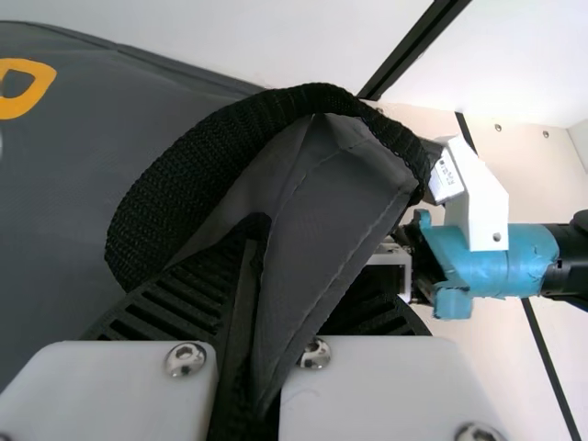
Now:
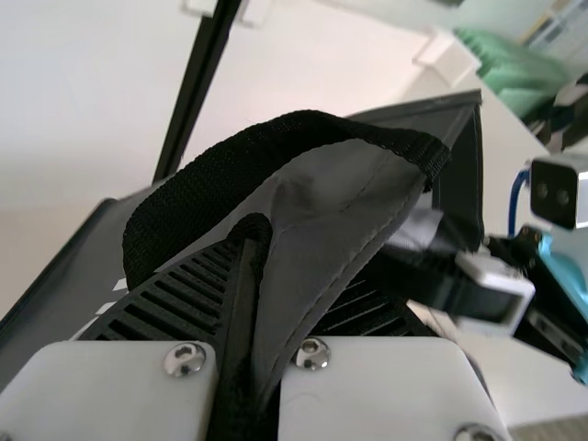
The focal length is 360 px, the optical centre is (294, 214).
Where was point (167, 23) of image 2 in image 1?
out of view
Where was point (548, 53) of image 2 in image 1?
out of view
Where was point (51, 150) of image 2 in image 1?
out of view
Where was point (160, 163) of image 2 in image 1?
[403, 46]
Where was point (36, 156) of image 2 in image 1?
out of view
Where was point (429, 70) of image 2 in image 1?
out of view
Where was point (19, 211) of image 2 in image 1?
[223, 70]
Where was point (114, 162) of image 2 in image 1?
[355, 26]
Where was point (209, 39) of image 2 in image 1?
out of view
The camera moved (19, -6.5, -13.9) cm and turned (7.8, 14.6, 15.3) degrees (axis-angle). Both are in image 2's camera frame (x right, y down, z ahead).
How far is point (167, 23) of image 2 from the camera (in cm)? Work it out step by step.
In image 1: out of view, so can't triangulate
Depth by eye ~ 39.3 cm
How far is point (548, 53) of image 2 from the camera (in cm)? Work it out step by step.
In image 1: out of view, so can't triangulate
Depth by eye ~ 149.1 cm
